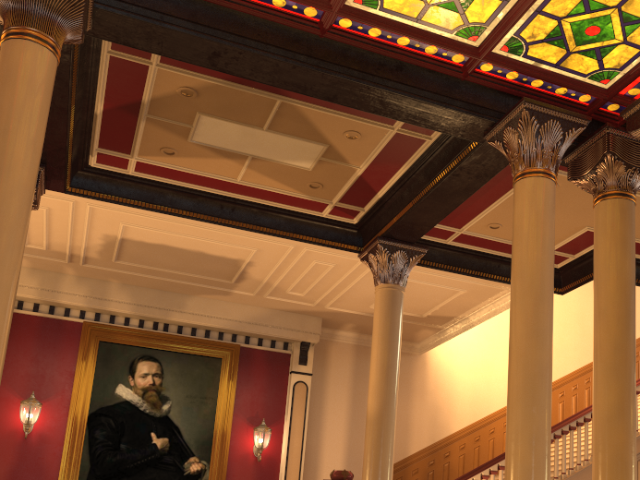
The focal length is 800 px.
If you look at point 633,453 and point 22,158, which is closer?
point 22,158

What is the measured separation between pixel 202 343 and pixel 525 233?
813 centimetres

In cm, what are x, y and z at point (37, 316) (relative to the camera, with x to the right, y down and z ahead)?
(-440, 123, 1303)

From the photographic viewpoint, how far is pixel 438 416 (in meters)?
14.8

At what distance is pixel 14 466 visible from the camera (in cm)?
1212

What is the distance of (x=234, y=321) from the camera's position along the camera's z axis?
1358 cm

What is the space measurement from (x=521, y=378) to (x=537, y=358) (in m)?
0.21

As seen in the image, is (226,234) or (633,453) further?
(226,234)

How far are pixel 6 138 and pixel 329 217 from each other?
4908 mm

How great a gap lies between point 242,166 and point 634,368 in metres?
4.65

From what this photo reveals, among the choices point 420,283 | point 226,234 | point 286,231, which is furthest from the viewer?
point 420,283

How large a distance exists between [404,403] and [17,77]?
10.5 meters

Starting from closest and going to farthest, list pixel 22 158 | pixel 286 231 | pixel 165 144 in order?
1. pixel 22 158
2. pixel 165 144
3. pixel 286 231

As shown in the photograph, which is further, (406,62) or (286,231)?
(286,231)

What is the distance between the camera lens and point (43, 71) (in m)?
5.72

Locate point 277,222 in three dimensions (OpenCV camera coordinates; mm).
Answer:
(-501, -195, 9844)

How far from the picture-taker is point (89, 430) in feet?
41.4

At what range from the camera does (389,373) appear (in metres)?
9.14

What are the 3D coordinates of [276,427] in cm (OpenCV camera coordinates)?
(-71, 319, 1352)

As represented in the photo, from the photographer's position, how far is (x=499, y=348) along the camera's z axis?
51.5ft

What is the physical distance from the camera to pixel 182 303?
13400 millimetres

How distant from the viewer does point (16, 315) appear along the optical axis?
42.5 ft

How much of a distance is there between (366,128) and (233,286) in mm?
5534
